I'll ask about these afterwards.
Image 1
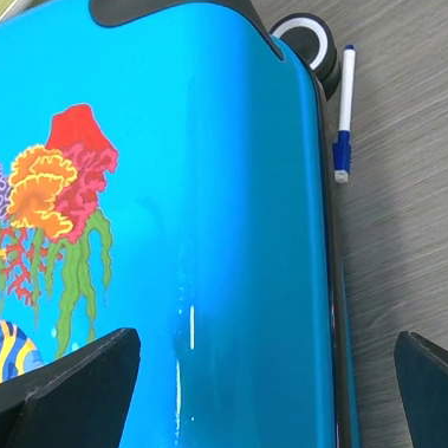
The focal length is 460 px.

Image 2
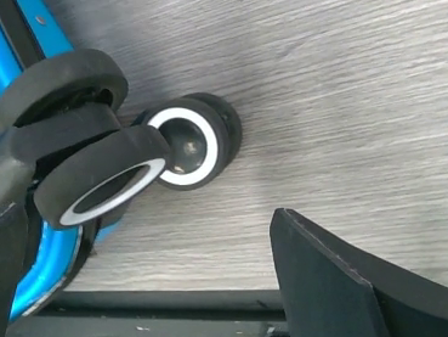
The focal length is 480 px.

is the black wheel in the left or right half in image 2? Left
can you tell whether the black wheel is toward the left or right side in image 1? Right
